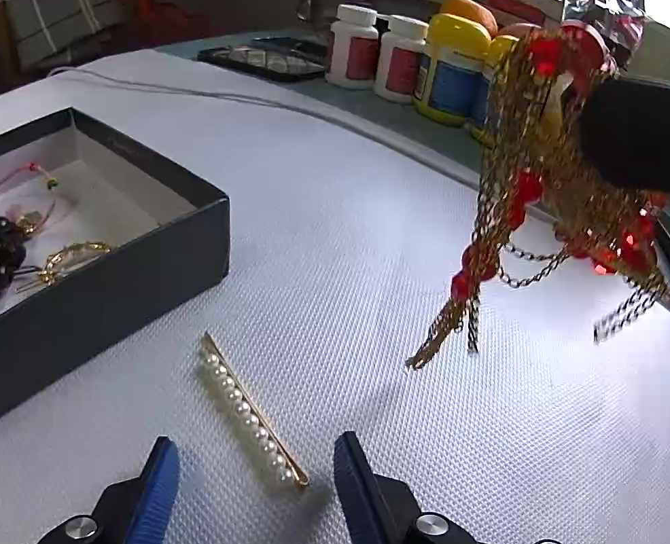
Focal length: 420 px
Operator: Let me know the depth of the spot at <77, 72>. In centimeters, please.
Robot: 41.9 centimeters, roughly.
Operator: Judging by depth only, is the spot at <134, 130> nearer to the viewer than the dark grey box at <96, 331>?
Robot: Nope.
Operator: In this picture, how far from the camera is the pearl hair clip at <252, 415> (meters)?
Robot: About 0.130 meters from the camera.
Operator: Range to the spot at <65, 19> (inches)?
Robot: Maybe 29.9 inches.
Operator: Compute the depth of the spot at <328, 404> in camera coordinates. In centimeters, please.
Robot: I'd say 14.0 centimeters.
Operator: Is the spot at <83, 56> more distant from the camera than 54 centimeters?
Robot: Yep.
